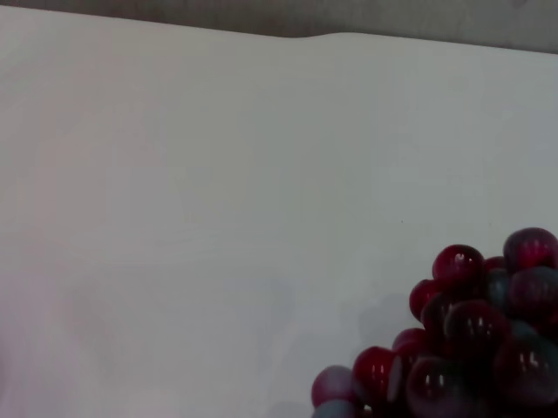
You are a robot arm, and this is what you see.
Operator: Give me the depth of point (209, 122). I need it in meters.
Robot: Its depth is about 0.363 m.
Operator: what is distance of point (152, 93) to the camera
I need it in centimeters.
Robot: The depth is 38.9 cm.
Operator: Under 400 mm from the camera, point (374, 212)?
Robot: yes
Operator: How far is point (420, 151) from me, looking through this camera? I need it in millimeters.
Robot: Its depth is about 343 mm.
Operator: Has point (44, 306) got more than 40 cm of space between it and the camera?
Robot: no
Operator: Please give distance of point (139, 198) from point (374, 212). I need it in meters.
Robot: Roughly 0.135 m.
